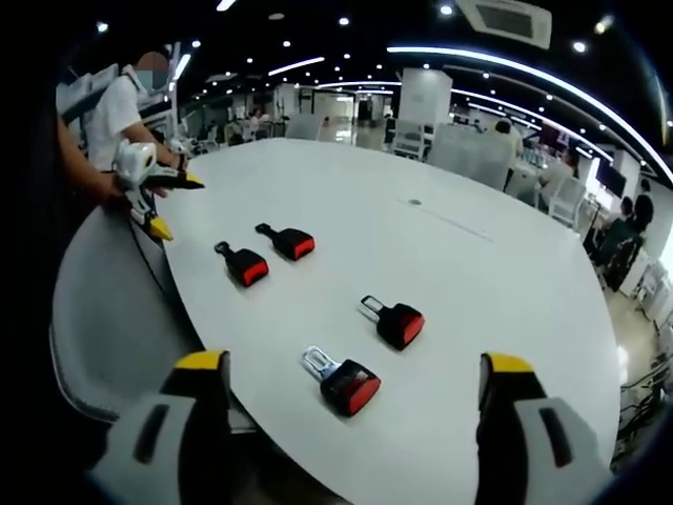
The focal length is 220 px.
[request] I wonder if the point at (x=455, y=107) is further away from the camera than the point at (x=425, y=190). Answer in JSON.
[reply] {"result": true}
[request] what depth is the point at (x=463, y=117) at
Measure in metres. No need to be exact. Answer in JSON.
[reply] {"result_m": 4.7}
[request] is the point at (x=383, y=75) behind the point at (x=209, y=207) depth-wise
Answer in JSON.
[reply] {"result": true}
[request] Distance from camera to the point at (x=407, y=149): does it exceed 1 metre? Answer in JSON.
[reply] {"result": true}
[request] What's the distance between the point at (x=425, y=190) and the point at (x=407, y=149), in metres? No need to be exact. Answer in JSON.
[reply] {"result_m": 2.7}
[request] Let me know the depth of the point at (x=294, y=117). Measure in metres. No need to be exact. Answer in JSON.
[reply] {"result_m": 1.7}
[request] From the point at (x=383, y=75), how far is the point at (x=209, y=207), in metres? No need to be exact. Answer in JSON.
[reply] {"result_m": 7.0}
